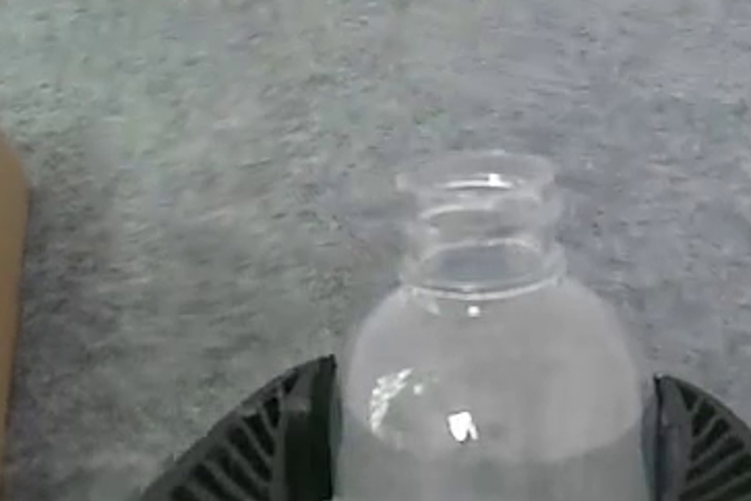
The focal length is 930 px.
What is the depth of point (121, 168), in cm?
35.4
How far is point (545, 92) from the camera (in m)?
0.37
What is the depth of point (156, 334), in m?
0.30
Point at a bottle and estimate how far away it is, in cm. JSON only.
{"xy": [493, 433], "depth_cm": 11.8}
